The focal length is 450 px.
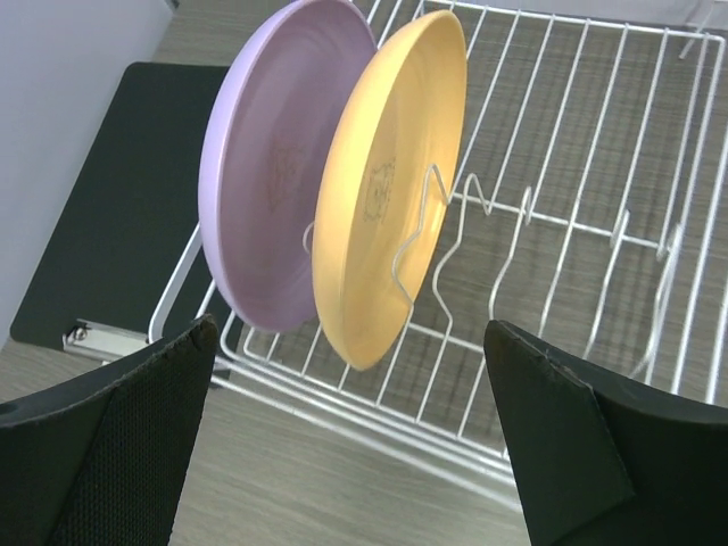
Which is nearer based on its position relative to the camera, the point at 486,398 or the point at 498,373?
the point at 498,373

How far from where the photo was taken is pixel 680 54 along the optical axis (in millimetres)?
371

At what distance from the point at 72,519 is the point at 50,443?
0.053 ft

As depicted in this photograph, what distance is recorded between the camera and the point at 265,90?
0.224 m

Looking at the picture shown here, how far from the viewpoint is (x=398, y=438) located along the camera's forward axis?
32.2cm

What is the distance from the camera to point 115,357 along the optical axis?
0.374 m

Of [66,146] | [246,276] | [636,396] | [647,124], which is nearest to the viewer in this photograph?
[636,396]

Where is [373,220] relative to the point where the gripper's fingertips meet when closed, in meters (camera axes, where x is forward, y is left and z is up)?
(0.121, -0.009, 0.052)

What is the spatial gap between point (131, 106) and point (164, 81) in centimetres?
4.3

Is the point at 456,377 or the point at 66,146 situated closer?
the point at 456,377

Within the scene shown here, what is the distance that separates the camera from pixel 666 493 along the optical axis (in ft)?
0.215

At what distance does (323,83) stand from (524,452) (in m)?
0.236

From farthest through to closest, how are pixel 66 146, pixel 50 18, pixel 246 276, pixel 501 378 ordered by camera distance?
pixel 66 146, pixel 50 18, pixel 246 276, pixel 501 378

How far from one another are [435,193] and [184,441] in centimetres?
25.6

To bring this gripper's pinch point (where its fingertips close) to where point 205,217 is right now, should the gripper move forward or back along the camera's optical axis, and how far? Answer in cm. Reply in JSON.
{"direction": "forward", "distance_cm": 5.6}

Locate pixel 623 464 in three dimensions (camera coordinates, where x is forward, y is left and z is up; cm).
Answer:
(7.5, -4.4, -3.2)

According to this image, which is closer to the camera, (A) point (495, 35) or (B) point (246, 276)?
(B) point (246, 276)

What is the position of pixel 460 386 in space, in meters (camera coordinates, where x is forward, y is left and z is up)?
(0.326, -0.069, -0.081)

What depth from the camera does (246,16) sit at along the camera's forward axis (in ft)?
1.552

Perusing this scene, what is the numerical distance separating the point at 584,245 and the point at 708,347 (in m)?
0.107

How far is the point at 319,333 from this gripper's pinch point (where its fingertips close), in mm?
211

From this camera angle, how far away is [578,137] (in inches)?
14.46

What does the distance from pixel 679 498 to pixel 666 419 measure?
0.011 meters

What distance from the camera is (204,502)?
0.331m

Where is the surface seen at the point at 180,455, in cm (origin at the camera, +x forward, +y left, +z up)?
(11.8, 4.9, -4.8)

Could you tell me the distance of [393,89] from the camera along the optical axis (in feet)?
0.599

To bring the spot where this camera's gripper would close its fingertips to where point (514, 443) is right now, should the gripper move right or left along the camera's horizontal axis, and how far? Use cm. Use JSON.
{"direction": "right", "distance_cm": 4.5}
